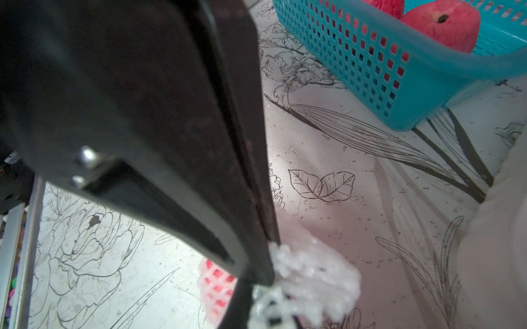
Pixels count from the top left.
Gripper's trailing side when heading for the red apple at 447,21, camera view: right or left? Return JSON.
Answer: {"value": "left"}
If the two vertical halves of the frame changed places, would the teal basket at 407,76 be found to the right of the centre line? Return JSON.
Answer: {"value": "no"}
